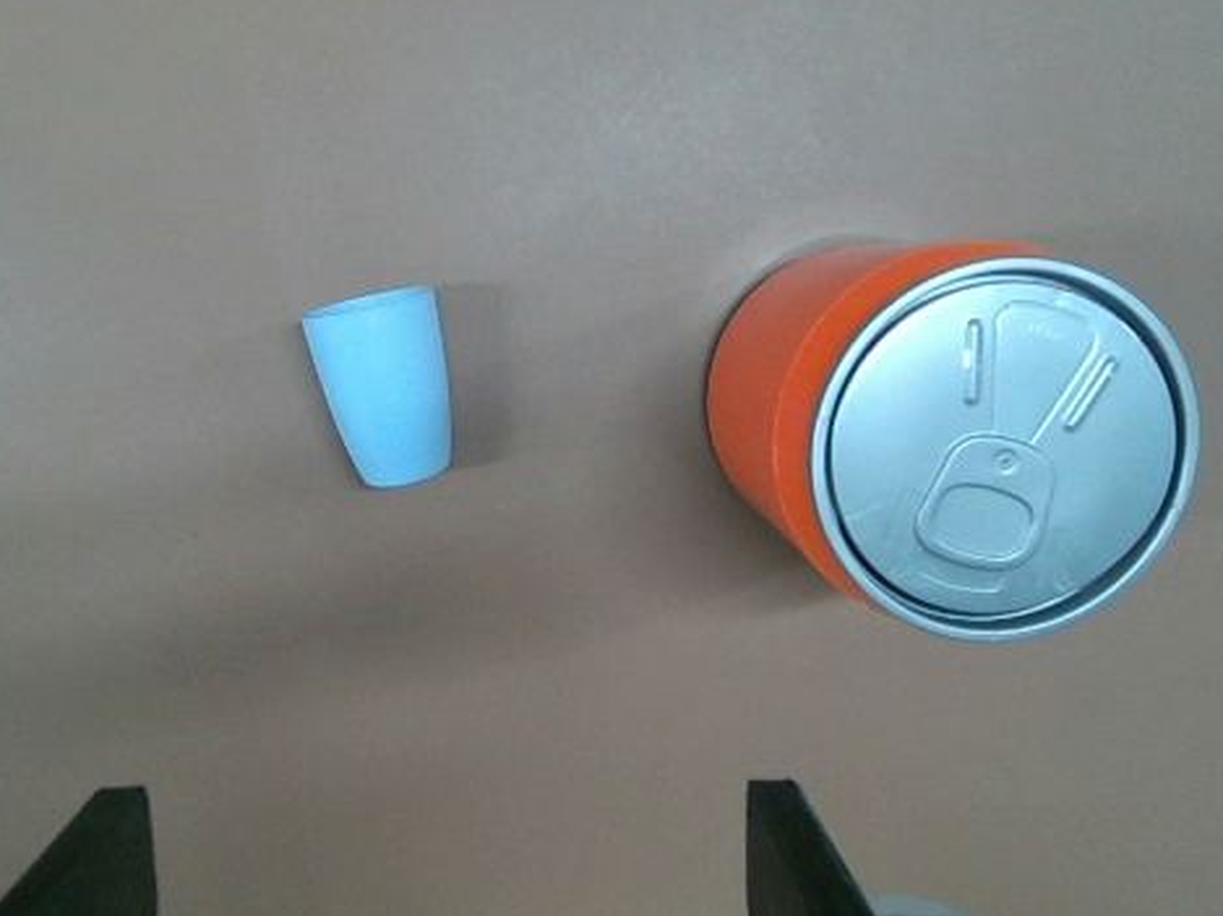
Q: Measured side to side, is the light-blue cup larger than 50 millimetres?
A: yes
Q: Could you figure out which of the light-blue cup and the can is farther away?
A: the light-blue cup
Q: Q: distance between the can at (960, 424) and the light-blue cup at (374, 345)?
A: 303 millimetres
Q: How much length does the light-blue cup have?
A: 114 millimetres
